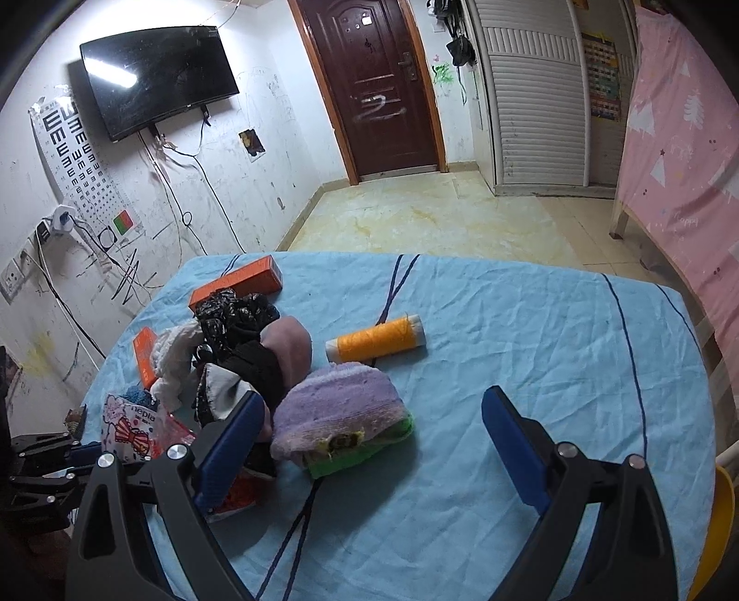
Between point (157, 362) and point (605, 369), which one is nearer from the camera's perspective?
point (605, 369)

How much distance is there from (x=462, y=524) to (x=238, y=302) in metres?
0.188

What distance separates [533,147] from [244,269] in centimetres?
202.3

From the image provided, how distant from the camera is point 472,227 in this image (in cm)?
156.1

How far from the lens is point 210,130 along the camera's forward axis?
3.573 ft

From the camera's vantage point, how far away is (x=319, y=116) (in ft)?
6.531

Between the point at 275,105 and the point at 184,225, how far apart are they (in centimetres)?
139.4

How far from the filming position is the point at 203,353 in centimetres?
18.3

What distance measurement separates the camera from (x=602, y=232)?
4.139ft

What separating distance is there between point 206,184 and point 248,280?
1.306 meters

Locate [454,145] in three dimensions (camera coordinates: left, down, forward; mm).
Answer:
(-723, -1479, 2072)

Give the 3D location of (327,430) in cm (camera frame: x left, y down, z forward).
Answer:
(1.7, 4.6, 10.6)

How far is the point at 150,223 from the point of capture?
32.84 inches

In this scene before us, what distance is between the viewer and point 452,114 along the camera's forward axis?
184.7 cm

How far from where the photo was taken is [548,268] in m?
0.180

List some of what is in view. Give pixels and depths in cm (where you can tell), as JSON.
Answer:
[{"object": "purple knit cloth", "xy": [337, 416], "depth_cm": 11.0}, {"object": "orange thread spool", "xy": [376, 342]}]

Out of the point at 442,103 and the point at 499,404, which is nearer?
the point at 499,404

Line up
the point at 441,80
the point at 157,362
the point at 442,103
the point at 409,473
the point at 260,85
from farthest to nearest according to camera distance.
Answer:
the point at 442,103, the point at 441,80, the point at 260,85, the point at 157,362, the point at 409,473
